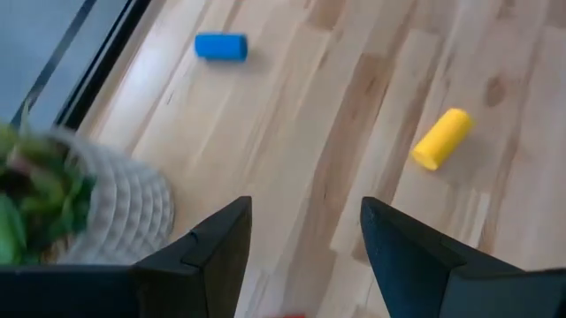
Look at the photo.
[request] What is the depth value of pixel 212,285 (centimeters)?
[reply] 6
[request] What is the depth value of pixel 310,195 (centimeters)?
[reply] 31
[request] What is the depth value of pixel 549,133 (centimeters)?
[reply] 29
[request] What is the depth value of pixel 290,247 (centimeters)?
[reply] 30
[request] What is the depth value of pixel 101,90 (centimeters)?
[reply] 39
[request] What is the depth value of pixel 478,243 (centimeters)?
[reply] 28
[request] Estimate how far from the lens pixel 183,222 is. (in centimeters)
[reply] 33
